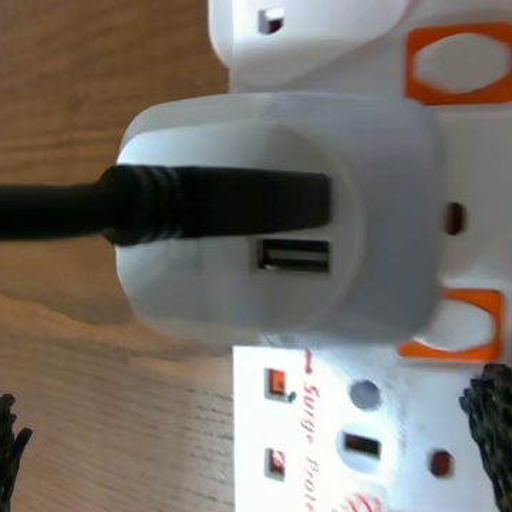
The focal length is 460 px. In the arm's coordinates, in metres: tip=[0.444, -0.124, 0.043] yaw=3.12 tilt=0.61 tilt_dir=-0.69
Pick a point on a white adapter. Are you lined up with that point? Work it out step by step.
White adapter: pixel (290, 302)
Spot straight below the gripper: (275, 382)
Offset right in the picture ≈ 0.016 m
Offset up in the picture ≈ 0.028 m
Picture right, in the arm's axes = (cos(yaw), sin(yaw)) = (cos(3.12), sin(3.12)) = (-1.000, 0.022)
Picture up, in the arm's axes = (-sin(yaw), cos(yaw)) = (-0.022, -1.000)
Move = offset right · picture right + offset up · picture up = 0.016 · (-1.000, 0.022) + 0.028 · (-0.022, -1.000) = (-0.017, -0.028) m
Goal = tip + move = (0.444, -0.124) + (-0.017, -0.028) = (0.427, -0.152) m
Length of the move = √((-0.017)² + (-0.028)²) = 0.033 m
Lined up (within 0.02 m)? 0.033 ≥ 0.02, so no
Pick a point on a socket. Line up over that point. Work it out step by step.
Socket: pixel (371, 425)
Spot straight below the gripper: (275, 382)
Offset right in the picture ≈ 0.024 m
Offset up in the picture ≈ -0.005 m
Picture right, in the arm's axes = (cos(yaw), sin(yaw)) = (cos(3.12), sin(3.12)) = (-1.000, 0.022)
Picture up, in the arm's axes = (-sin(yaw), cos(yaw)) = (-0.022, -1.000)
Move = offset right · picture right + offset up · picture up = 0.024 · (-1.000, 0.022) + (-0.005) · (-0.022, -1.000) = (-0.024, 0.006) m
Goal = tip + move = (0.444, -0.124) + (-0.024, 0.006) = (0.420, -0.118) m
Length of the move = √((-0.024)² + 0.006²) = 0.025 m
Lined up before the move (within 0.02 m)? 0.025 ≥ 0.02, so no
